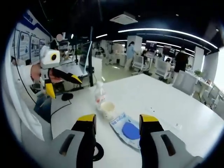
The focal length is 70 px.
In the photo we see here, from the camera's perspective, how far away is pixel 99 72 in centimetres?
216.7

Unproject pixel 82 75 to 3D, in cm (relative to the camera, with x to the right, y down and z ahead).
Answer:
(-24.5, -4.5, 50.5)

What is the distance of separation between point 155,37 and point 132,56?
119.56 inches

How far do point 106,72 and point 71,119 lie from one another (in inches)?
117.71

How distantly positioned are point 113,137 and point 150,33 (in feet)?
19.409

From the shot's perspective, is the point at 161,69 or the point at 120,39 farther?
the point at 120,39

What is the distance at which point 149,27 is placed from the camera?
310.4 cm

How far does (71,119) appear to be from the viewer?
315 mm

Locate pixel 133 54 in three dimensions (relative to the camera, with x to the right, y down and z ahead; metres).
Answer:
(0.810, -1.306, 3.283)

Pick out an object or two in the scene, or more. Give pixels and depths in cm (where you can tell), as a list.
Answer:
- pale cup (107, 109): 34.5 cm
- blue packet (127, 130): 28.9 cm
- cable (99, 152)
- bottle (99, 95): 36.0 cm

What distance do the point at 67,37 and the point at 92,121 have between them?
4923 millimetres

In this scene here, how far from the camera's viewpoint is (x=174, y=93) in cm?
60.5

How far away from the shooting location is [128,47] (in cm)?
331.9

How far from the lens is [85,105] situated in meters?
0.432

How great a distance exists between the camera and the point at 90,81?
741 millimetres

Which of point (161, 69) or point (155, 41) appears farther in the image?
point (155, 41)

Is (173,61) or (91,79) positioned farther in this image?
(173,61)

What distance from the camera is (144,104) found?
0.482 m
